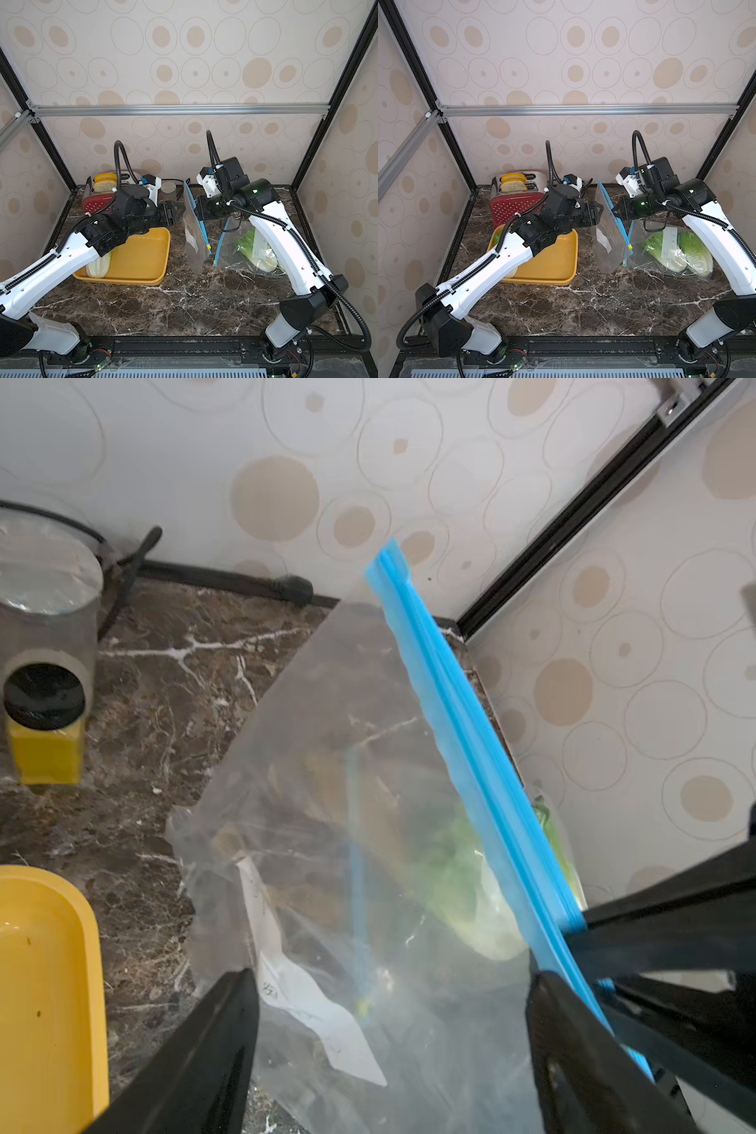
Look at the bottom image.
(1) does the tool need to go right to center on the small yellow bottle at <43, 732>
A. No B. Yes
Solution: A
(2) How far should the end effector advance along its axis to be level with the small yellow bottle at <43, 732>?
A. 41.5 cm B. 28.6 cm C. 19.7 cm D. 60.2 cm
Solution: C
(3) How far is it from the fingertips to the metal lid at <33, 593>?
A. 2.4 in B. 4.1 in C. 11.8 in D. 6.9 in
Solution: C
